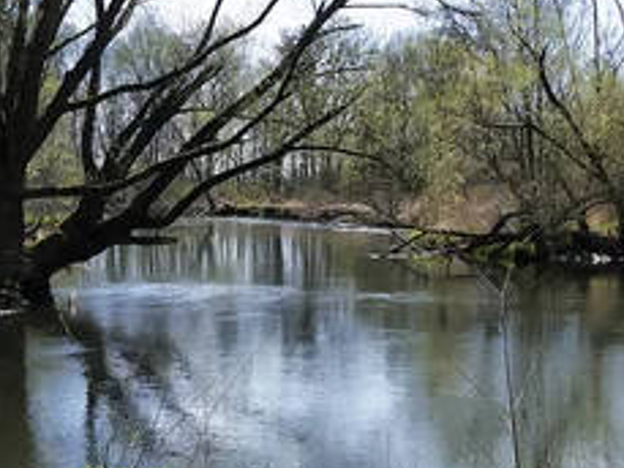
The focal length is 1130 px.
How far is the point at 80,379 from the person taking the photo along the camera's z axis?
15.6 meters

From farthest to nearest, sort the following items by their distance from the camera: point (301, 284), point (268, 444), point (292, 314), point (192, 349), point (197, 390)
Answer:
point (301, 284), point (292, 314), point (192, 349), point (197, 390), point (268, 444)

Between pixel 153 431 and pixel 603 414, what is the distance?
4720 millimetres

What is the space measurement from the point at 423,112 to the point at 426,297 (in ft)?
23.7

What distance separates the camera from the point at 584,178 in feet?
98.9

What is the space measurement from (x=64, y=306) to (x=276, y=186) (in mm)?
37539

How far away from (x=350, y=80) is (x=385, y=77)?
2.33m

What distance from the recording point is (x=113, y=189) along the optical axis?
71.6 ft

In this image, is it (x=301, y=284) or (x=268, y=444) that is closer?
(x=268, y=444)

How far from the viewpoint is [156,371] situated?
16.1 meters

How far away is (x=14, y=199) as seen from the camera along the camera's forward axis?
865 inches

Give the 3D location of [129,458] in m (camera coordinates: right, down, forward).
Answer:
(-1.69, 2.11, 11.08)

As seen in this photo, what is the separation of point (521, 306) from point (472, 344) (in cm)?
459

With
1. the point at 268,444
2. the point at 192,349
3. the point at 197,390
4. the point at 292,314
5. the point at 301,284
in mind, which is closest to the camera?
the point at 268,444

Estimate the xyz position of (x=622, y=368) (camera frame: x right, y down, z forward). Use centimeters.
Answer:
(401, 175, 1436)

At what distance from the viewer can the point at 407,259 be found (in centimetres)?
3188

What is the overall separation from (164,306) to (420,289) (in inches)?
217

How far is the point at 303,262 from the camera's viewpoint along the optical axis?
32.6 m

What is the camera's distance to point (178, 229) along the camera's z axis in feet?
157

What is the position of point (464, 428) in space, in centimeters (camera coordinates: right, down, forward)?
(154, 196, 1137)

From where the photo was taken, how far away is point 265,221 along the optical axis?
5534cm

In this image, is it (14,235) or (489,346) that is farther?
(14,235)
